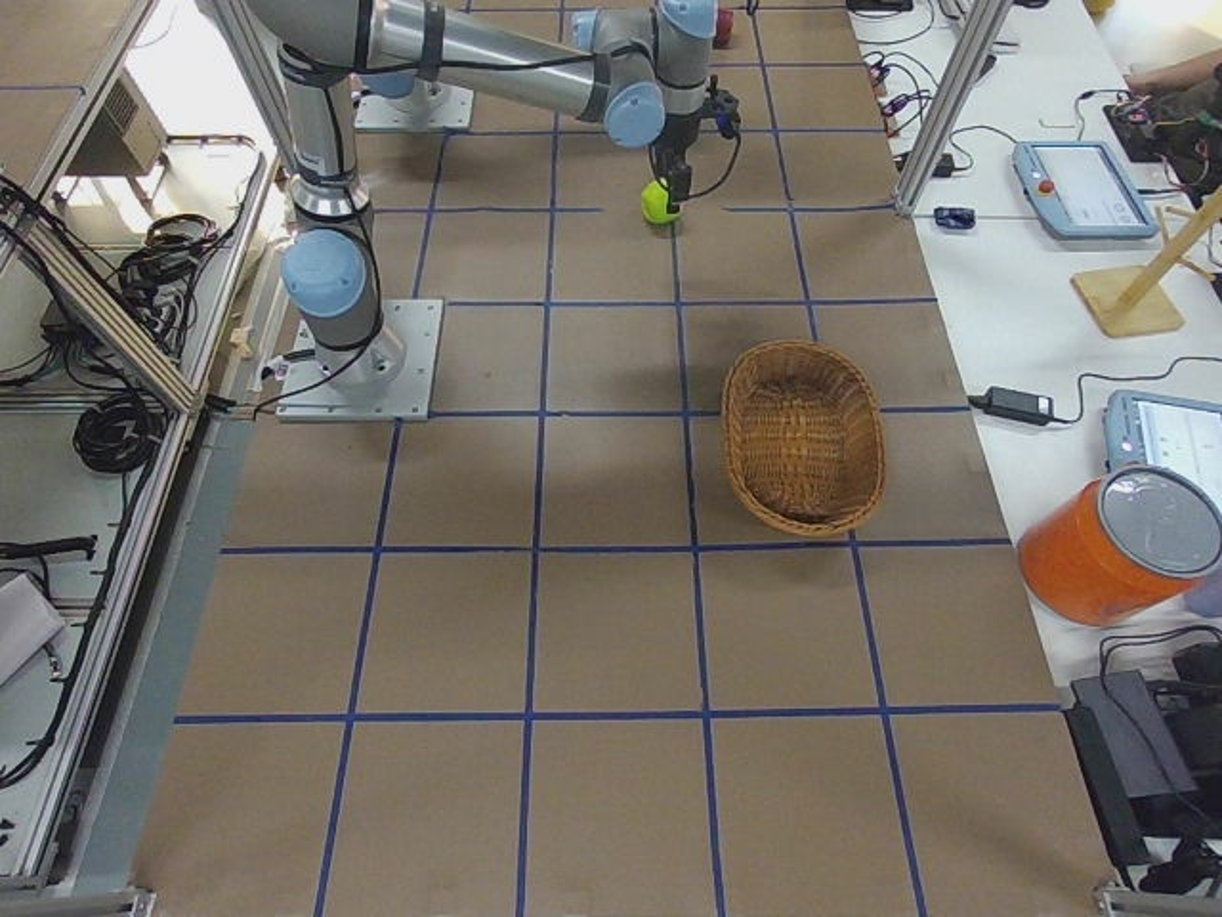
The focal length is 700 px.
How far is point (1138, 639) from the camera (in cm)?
106.3
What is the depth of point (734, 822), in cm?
88.3
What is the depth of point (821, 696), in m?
0.955
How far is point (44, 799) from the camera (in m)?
1.502
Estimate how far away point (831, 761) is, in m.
0.915
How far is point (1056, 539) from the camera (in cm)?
101.6
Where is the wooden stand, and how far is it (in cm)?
(1131, 300), 136.3 cm
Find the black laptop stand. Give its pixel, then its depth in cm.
(1150, 767), 89.9 cm
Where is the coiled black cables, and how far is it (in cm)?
(113, 434), 198.4 cm
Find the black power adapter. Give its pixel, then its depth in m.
(995, 402), 1.257 m
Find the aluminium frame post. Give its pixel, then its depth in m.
(965, 62), 1.134 m
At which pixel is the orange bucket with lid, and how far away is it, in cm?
(1117, 545), 92.0 cm
